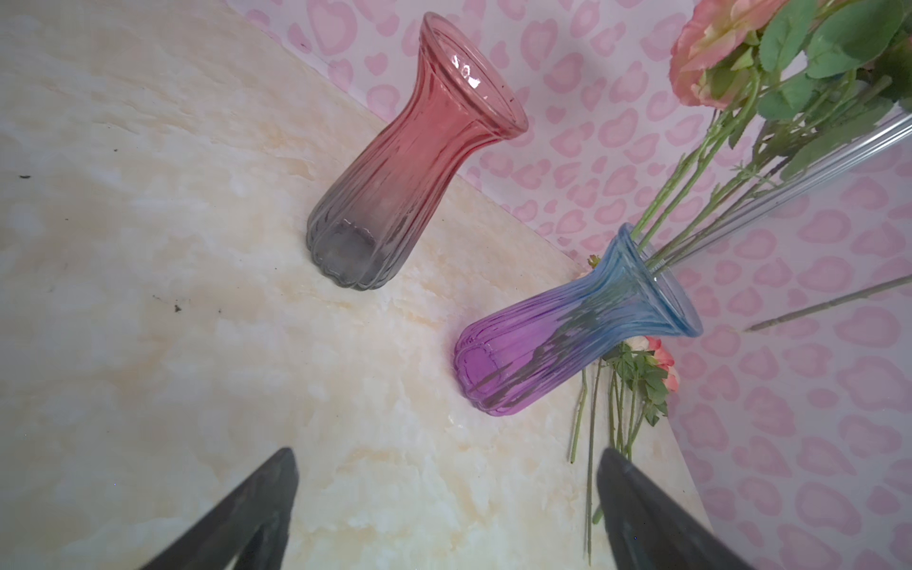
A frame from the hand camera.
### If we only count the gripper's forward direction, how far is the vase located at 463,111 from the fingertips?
167 millimeters

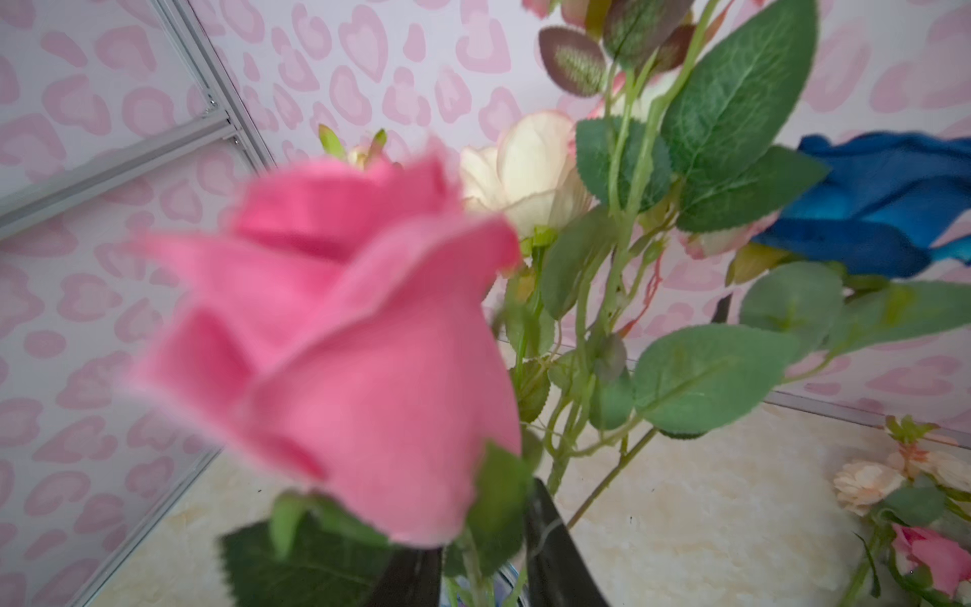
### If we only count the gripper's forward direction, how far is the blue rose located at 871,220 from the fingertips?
43 millimeters

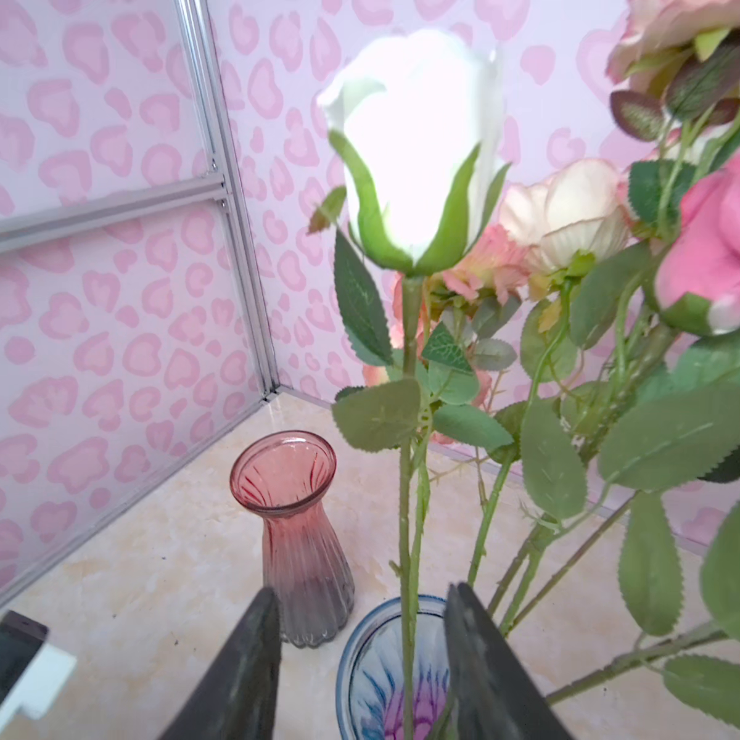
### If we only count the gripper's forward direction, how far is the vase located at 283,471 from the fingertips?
275 millimeters

